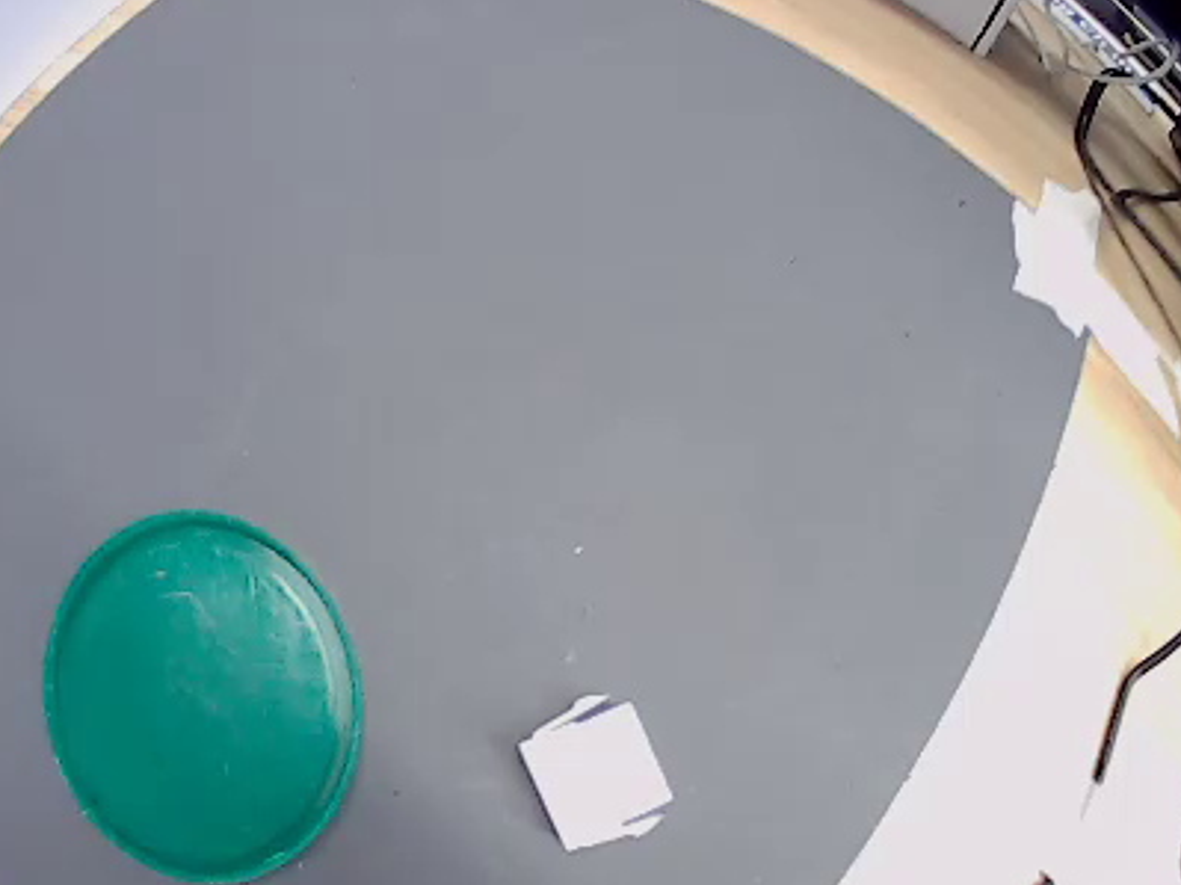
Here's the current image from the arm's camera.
**To fill a windowsill from end to end, which would you need a smaller number of, the green lid or the white terminal?**
the green lid

**Would the green lid sit on the left once the photo is rotated through 180 degrees?**
no

**If the image were flipped so that up becomes down, which side of the green lid would the white terminal be on, left or right?**
right

**Is a small cleared corner of the counter enough for the white terminal if it's enough for the green lid?**
yes

